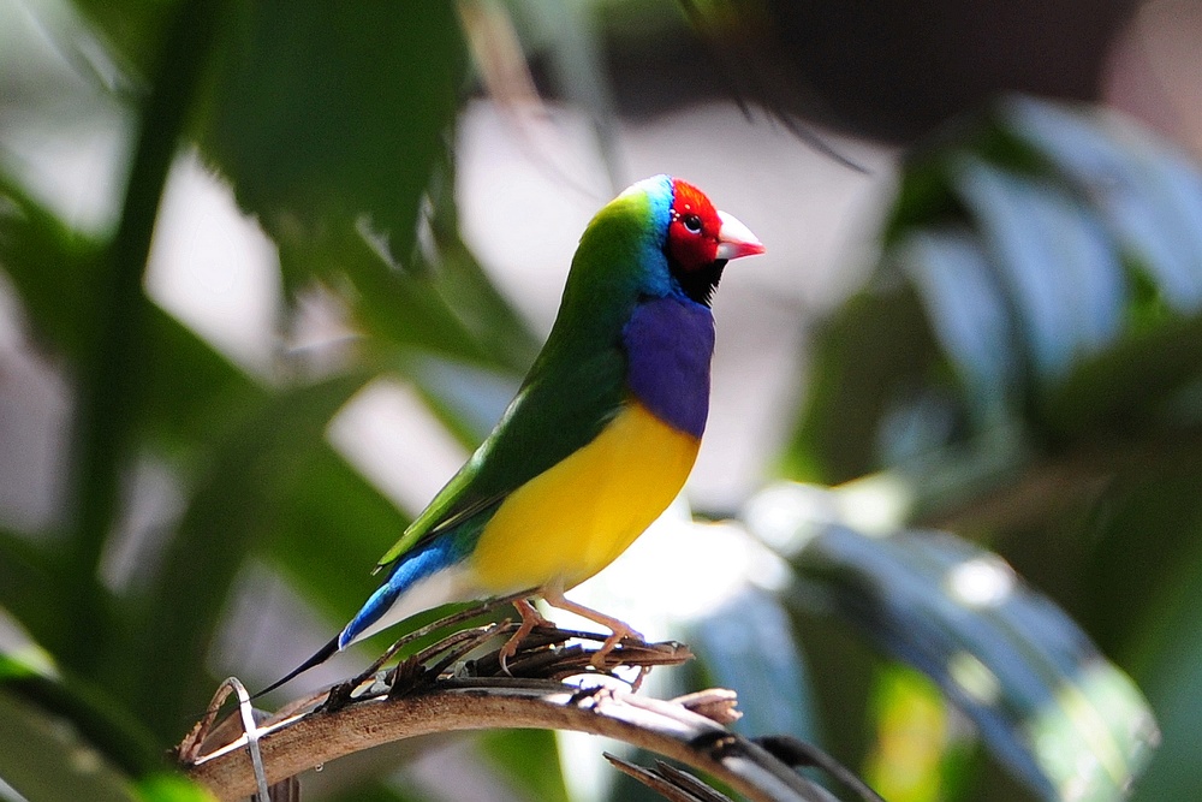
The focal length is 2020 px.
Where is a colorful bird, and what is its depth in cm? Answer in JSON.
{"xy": [578, 425], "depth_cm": 39.6}
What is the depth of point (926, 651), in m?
0.500
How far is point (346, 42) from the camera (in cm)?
47.5
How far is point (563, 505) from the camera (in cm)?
39.2
